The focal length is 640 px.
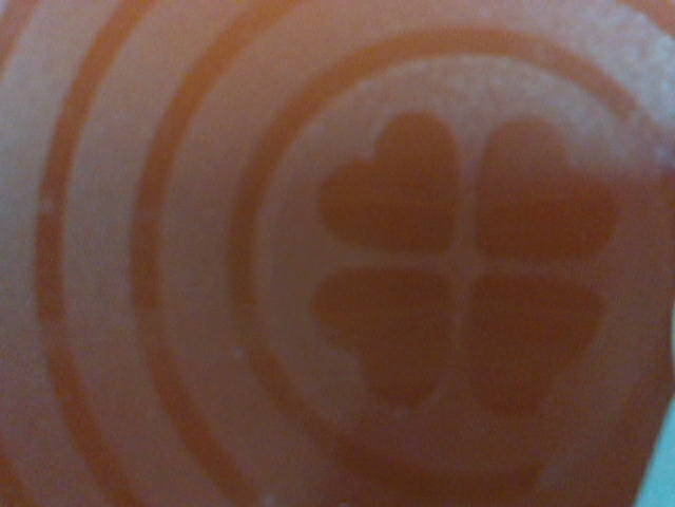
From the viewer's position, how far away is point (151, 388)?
0.156 ft

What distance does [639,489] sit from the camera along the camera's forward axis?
47 millimetres

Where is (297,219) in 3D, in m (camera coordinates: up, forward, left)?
(0.003, 0.047, 0.003)

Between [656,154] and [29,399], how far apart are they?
4.9 centimetres

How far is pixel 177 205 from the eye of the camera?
47mm

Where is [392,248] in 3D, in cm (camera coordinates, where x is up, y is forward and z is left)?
(0.0, 4.7, -0.4)

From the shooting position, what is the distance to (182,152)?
1.87 inches

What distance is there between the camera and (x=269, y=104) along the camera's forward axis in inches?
1.86

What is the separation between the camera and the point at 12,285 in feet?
0.156

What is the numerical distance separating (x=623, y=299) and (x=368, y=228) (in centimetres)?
1.9

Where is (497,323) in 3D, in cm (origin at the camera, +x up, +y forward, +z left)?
(-0.5, 4.7, -1.2)

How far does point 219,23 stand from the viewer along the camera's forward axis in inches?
1.86

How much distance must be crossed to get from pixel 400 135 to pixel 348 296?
0.041 ft

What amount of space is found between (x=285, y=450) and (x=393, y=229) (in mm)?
18

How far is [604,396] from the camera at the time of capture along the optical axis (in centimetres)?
4.7

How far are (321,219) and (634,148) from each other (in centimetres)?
2.3

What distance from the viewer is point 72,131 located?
0.047m
